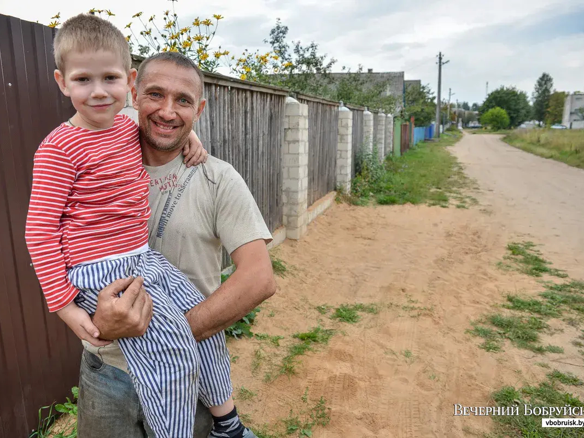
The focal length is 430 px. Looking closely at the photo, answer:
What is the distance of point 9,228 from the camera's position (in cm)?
246

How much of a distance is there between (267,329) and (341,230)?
4.06m

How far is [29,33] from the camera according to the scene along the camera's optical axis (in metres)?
2.48

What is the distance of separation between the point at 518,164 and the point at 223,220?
68.3 ft

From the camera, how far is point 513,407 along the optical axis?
3.16 m

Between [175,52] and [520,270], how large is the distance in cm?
586

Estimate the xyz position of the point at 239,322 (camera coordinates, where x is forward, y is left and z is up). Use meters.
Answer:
(4.22, 0.53, -1.03)

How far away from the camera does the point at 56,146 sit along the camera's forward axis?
1.32 metres

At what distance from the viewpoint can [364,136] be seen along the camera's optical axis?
43.2 ft

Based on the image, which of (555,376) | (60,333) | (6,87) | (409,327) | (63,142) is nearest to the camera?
(63,142)

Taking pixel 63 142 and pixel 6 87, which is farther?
pixel 6 87

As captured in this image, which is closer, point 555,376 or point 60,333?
point 60,333

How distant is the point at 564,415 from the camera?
122 inches

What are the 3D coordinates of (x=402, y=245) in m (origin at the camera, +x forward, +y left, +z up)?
(7.21, -1.85, -0.44)

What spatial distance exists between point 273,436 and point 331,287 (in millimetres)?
2770

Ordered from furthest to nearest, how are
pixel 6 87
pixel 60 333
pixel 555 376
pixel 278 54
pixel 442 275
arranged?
pixel 278 54 > pixel 442 275 > pixel 555 376 > pixel 60 333 > pixel 6 87

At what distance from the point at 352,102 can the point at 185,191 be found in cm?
1456

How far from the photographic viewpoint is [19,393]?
101 inches

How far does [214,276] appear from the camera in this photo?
67.4 inches

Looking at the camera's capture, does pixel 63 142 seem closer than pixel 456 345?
Yes

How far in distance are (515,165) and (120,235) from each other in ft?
68.2

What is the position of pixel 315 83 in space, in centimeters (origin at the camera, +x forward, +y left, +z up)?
(1296, -70, 412)

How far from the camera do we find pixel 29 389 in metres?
2.63
